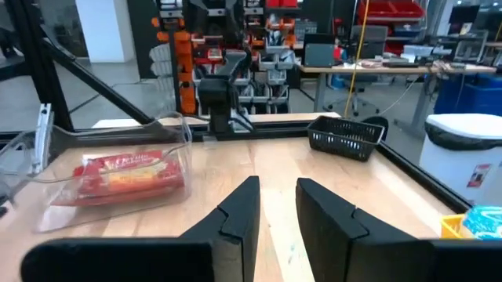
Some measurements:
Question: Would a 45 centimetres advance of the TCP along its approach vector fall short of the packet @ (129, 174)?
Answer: Nope.

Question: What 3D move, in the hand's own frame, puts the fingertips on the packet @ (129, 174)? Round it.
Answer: Left by 19 centimetres / down by 12 centimetres / forward by 24 centimetres.

